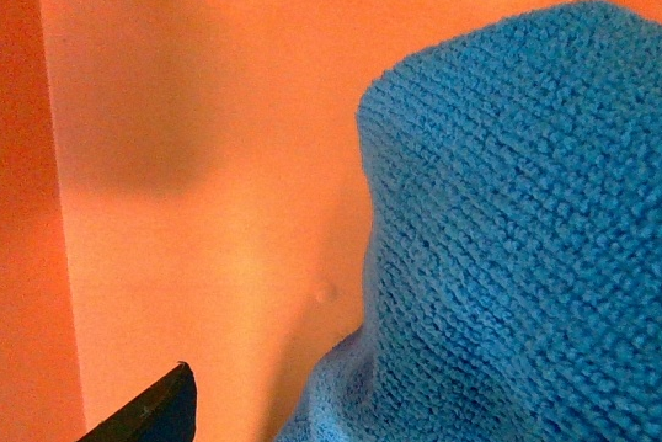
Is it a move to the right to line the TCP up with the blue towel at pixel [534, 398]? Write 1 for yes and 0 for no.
1

